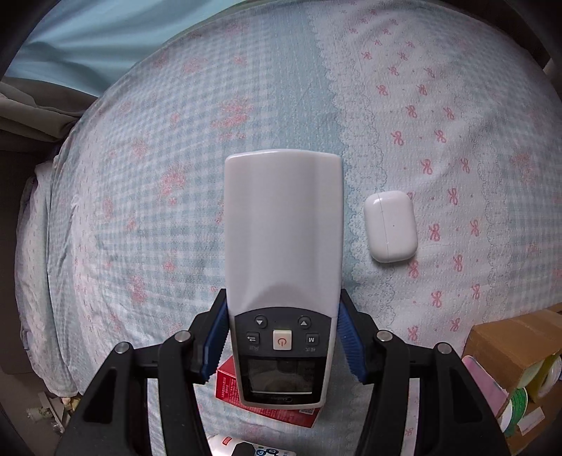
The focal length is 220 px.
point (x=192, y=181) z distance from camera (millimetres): 225
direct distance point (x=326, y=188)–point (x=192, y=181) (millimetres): 185
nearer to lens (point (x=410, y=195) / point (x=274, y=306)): point (x=274, y=306)
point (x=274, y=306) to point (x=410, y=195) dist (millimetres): 152
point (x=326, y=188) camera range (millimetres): 93
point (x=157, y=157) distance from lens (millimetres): 244
